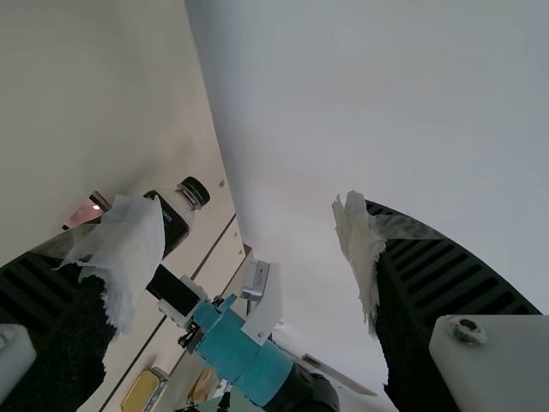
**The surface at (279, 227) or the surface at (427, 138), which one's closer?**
the surface at (427, 138)

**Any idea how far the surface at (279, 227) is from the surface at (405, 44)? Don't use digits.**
fifty-two centimetres

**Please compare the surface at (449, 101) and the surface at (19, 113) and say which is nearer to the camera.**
the surface at (19, 113)

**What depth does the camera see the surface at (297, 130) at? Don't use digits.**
fifty-one centimetres

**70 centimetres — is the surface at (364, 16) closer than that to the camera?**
yep

